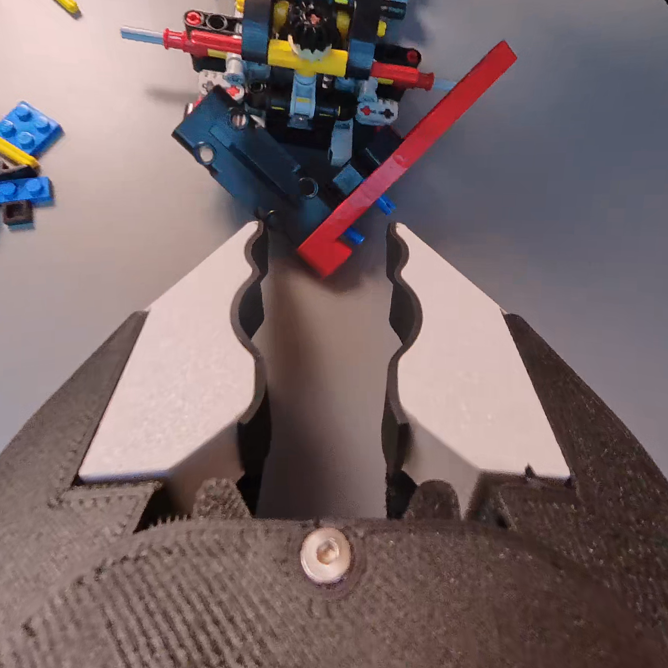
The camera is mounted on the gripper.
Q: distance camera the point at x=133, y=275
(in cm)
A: Close to 14.7 centimetres.
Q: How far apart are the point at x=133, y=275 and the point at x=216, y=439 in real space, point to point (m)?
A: Looks like 0.101 metres.
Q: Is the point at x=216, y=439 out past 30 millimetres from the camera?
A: yes
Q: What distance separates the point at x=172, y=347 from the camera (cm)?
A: 8.5 centimetres, roughly.
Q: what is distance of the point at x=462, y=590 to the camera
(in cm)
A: 5.3 centimetres or so.
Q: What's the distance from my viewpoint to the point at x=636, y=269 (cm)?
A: Its depth is about 18.7 centimetres.
